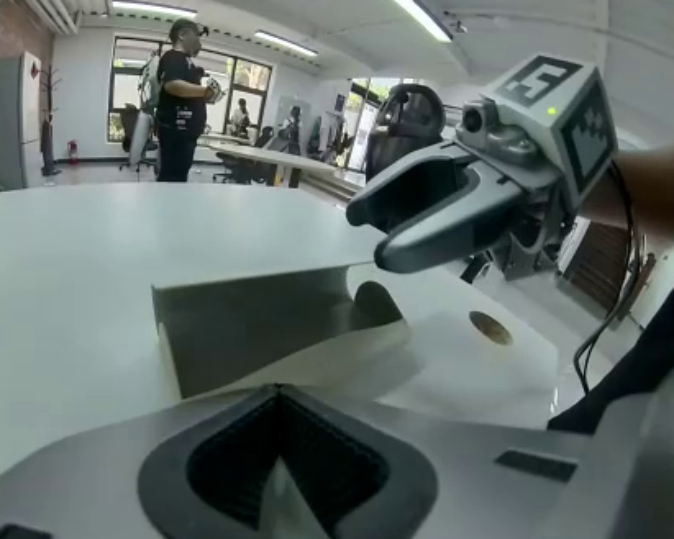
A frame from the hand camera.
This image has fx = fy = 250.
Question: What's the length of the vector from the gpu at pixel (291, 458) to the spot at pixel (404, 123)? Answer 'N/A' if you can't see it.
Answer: N/A

